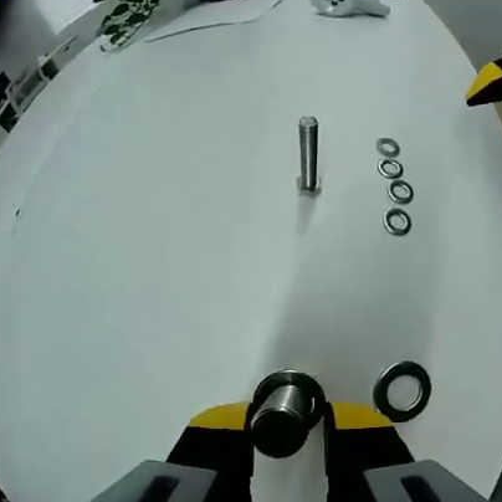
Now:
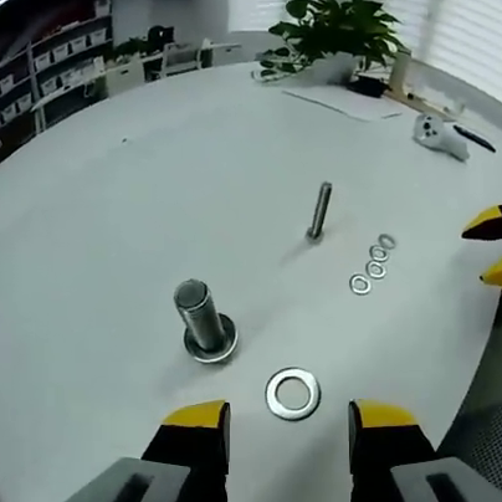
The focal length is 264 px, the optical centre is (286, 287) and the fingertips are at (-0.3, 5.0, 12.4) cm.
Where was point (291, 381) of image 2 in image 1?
[399, 378]
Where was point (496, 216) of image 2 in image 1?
[500, 76]
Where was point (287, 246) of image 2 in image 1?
[290, 211]
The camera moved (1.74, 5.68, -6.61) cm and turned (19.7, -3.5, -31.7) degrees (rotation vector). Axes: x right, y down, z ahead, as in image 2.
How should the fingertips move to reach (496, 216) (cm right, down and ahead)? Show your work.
In image 1: (500, 76)
Lens distortion: noticeable, but triangulation still works here
Corrected for the turn = (500, 76) rotated by (-19.7, 3.5, 31.7) degrees = (553, 314)
Shift in y = 314 - 216 = 98 px
Pixels from centre = 314 - 287 = 27 px
Depth = (focal length * move down - pixels from centre * move ahead) / shift = (264 * 5.68 - 27 * (-6.61)) / 98 = (1499.52 - (-178.47)) / 98 = 1677.99 / 98 = 17.1 cm
Right of the camera: about 18.5 cm
Down from the camera: about -6.2 cm
Offset = (right, down, depth) - fingertips = (18.5, -6.2, 17.1) - (-0.3, 5.0, 12.4) = (18.8, -11.2, 4.7) cm
Is that point where the fingertips would close? no
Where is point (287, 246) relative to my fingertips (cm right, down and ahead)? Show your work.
In image 1: (290, 211)
Lens distortion: small
Corrected for the turn = (290, 211) rotated by (-19.7, 3.5, 31.7) degrees = (319, 317)
Shift in y = 317 - 246 = 71 px
Pixels from centre = 317 - 287 = 30 px
Depth = (focal length * move down - pixels from centre * move ahead) / shift = (264 * 5.68 - 30 * (-6.61)) / 71 = (1499.52 - (-198.3)) / 71 = 1697.82 / 71 = 23.9 cm
Right of the camera = (x - centre x) * depth / focal length = (287 - 286) * 23.9 / 264 = 0.1 cm
Down from the camera = (y - centre y) * depth / focal length = (246 - 287) * 23.9 / 264 = -3.7 cm
Offset = (right, down, depth) - fingertips = (0.1, -3.7, 23.9) - (-0.3, 5.0, 12.4) = (0.4, -8.7, 11.5) cm
Is that point where the fingertips would close? no
